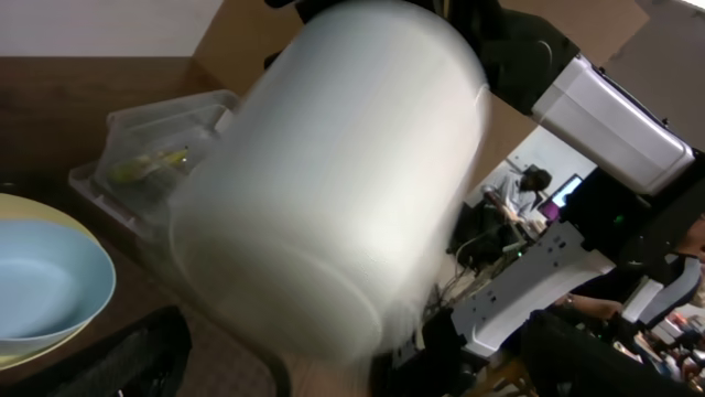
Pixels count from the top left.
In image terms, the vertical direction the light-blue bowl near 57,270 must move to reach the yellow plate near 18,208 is up.
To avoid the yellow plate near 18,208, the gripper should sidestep right.
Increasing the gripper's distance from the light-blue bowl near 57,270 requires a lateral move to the right.
